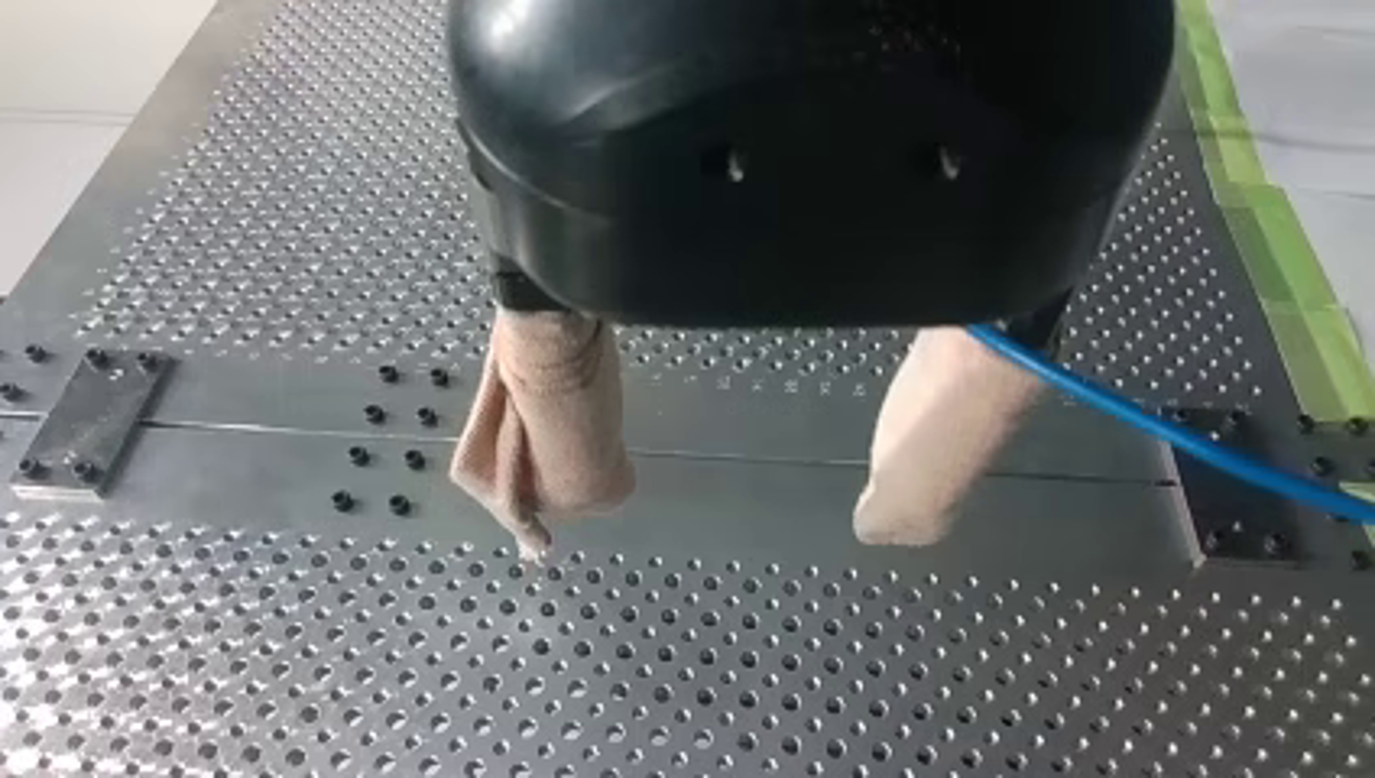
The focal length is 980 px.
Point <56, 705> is 0 centimetres above the table.
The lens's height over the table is 44 centimetres.
